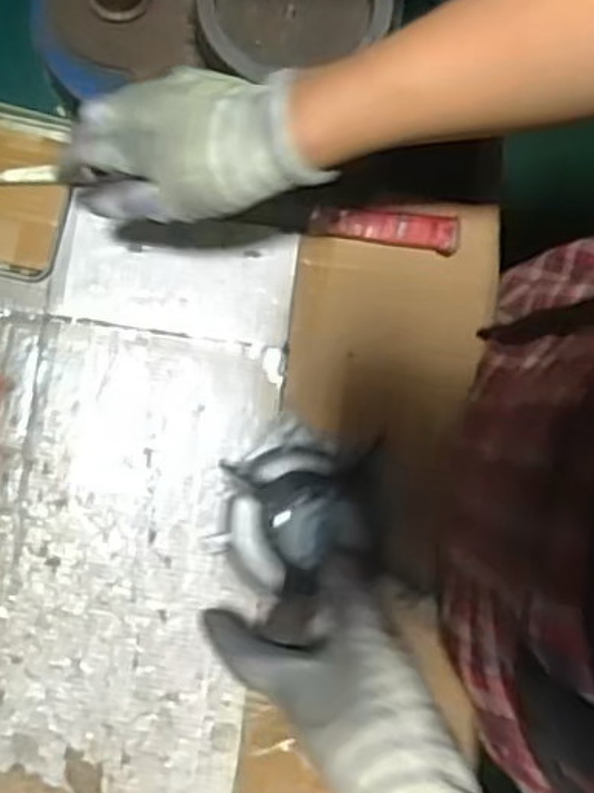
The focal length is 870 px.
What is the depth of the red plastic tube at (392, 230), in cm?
60.3
